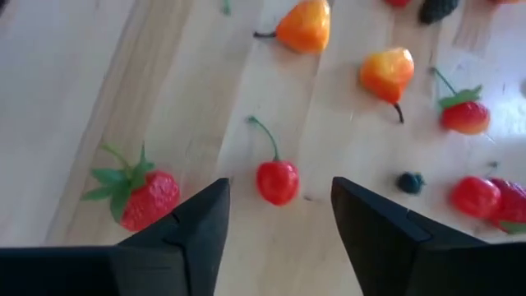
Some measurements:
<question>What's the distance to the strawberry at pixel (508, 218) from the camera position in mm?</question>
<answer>163 millimetres.</answer>
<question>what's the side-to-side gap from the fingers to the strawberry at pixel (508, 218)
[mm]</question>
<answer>143 millimetres right.</answer>
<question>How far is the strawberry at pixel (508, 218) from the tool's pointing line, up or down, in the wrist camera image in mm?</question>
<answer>42 millimetres down.</answer>
